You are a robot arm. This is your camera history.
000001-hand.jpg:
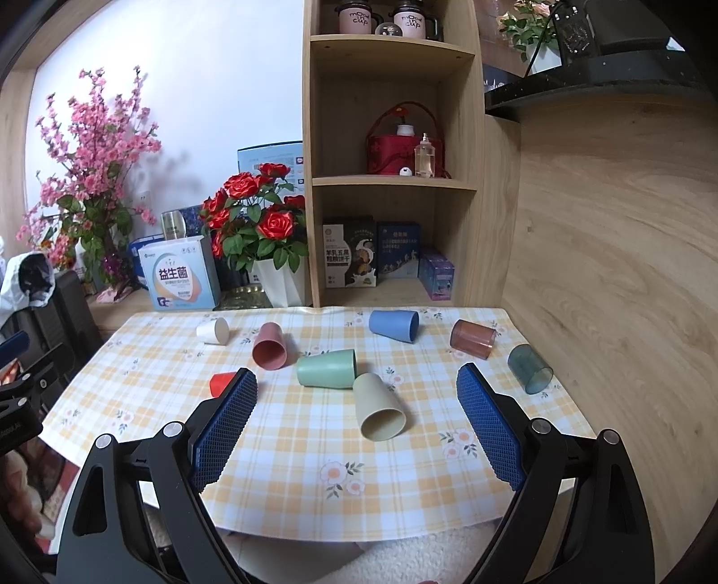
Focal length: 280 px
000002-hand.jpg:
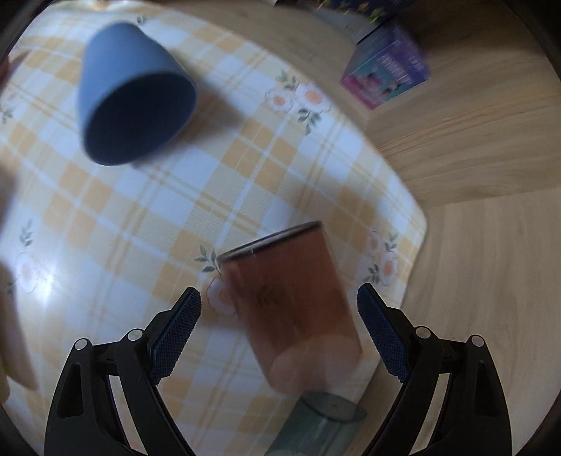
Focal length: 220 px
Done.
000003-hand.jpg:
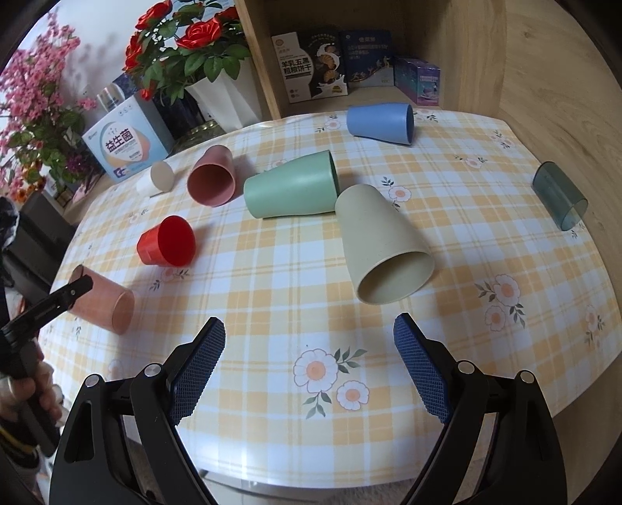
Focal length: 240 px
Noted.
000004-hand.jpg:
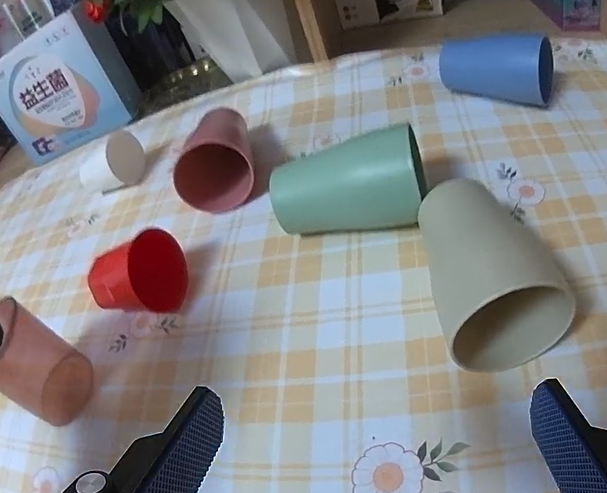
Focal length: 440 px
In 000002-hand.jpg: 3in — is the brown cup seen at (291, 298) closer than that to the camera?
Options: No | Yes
No
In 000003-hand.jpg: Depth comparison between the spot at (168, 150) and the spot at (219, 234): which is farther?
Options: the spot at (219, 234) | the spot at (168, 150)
the spot at (168, 150)
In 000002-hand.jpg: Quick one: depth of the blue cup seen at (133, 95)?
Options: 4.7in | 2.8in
2.8in
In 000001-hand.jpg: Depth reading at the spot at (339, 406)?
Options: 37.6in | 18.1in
18.1in
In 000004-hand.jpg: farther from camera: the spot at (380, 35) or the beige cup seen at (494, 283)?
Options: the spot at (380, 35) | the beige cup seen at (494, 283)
the spot at (380, 35)
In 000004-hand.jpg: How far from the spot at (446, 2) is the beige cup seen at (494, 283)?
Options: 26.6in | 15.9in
26.6in
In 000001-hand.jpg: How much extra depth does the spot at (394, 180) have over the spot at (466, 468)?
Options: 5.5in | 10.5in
10.5in
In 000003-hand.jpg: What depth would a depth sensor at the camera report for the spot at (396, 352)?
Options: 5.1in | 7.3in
7.3in
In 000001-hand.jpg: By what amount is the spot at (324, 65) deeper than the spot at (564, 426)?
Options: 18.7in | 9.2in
9.2in
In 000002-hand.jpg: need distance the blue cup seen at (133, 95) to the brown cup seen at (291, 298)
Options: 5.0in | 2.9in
5.0in
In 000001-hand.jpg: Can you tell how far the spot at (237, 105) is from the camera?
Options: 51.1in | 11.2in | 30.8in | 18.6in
30.8in
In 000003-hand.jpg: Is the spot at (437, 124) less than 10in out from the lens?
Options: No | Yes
No
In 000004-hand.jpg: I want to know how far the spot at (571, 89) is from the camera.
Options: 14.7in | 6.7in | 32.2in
14.7in
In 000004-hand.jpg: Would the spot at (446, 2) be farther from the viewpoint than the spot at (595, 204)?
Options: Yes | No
Yes
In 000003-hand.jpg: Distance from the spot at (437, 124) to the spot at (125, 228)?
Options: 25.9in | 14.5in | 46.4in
25.9in
